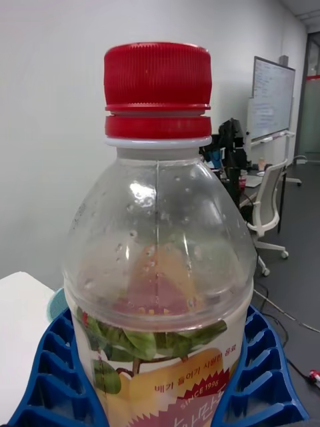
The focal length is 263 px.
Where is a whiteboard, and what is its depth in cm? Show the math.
Pixel: (272, 100)
Edges: (266, 136), (275, 63)
Size in pixels = sqrt((275 - 266)^2 + (136 - 63)^2) = 74 px
Real size: about 90.5 cm
Distance = focal length * real size / size in pixels = 263 * 90.5 / 74 = 321.6 cm
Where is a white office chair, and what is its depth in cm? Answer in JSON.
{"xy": [267, 200], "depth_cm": 220.5}
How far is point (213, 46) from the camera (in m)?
2.65
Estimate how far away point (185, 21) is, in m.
2.25
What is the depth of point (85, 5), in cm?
152.2
